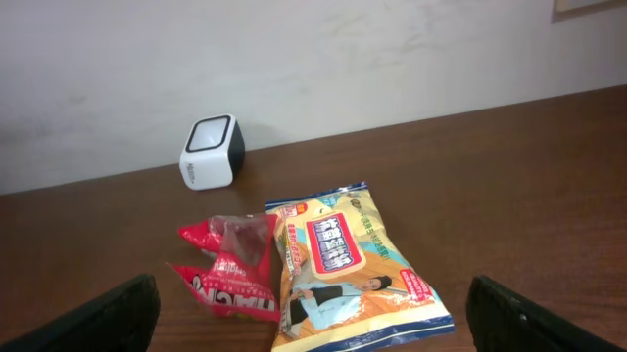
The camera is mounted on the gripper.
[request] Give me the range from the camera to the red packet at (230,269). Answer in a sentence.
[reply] The depth is 284 millimeters.
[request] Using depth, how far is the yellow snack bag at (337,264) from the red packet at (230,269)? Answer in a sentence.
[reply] They're about 96 millimeters apart.
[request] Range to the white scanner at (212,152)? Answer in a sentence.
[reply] I'd say 527 millimeters.
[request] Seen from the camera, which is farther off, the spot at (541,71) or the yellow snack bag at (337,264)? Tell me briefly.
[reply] the spot at (541,71)
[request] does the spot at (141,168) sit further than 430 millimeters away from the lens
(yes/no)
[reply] yes
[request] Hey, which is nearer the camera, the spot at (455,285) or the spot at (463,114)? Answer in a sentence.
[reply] The spot at (455,285) is closer.
